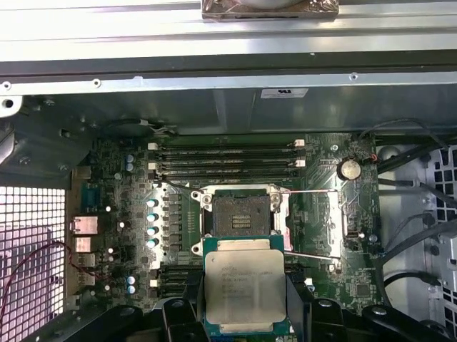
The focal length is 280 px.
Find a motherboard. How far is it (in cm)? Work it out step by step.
Position in the image: (158, 194)
Edges: (73, 219), (379, 223)
Size in the image = sqrt((379 - 73)**2 + (223 - 219)**2) = 306 px
True size ~ 30.0 cm
Distance = focal length * true size / size in the image = 280 * 30.0 / 306 = 27.5 cm
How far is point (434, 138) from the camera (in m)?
0.277
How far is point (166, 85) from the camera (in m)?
0.152
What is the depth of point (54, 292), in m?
0.242
